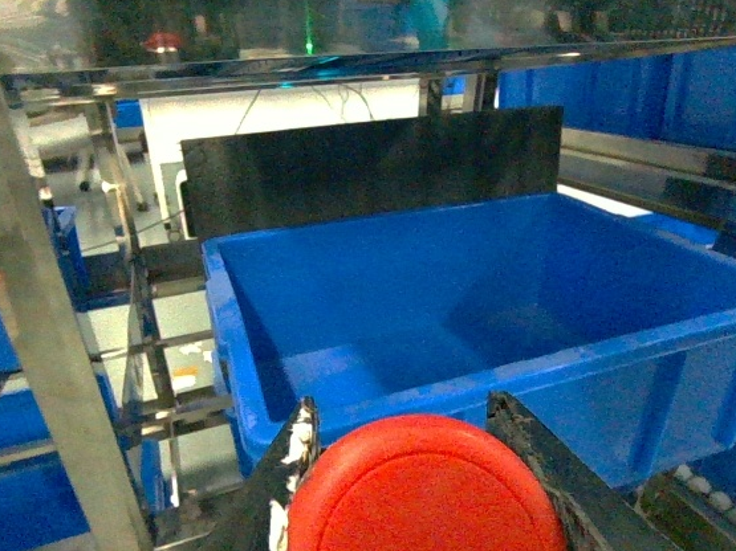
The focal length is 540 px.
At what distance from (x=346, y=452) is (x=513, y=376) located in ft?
0.954

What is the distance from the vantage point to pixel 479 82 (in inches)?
40.53

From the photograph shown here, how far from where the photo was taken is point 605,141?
2.785 ft

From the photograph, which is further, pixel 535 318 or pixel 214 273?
pixel 535 318

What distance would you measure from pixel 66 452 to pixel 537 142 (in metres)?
0.618

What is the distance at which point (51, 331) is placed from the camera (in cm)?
29.9

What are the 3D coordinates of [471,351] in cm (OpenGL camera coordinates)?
(12.7, -9.4, -66.1)

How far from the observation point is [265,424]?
0.304m

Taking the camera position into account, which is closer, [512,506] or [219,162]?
[512,506]

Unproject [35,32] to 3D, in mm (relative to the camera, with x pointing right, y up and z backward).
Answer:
(-145, 106, -234)

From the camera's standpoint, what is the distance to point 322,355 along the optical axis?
655 mm

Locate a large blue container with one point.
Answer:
[479, 372]

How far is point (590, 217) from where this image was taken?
65.6 centimetres

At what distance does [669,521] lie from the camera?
2.754 feet

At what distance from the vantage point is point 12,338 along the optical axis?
29.1cm

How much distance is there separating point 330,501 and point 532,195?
27.11 inches

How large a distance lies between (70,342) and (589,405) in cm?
34.7

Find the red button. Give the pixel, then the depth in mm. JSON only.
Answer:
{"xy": [426, 519], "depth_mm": 68}

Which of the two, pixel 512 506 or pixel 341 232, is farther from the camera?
pixel 341 232
